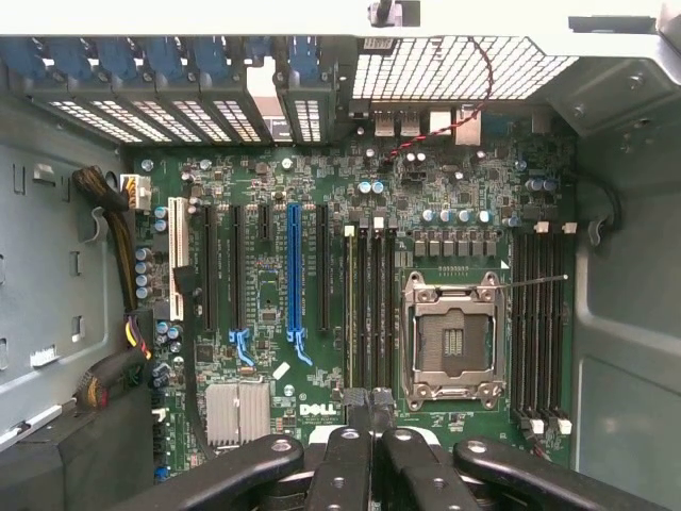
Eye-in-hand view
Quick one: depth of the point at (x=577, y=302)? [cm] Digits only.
31.0

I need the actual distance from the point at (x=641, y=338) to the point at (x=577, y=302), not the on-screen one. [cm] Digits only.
6.3

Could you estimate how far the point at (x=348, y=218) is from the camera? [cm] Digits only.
30.4

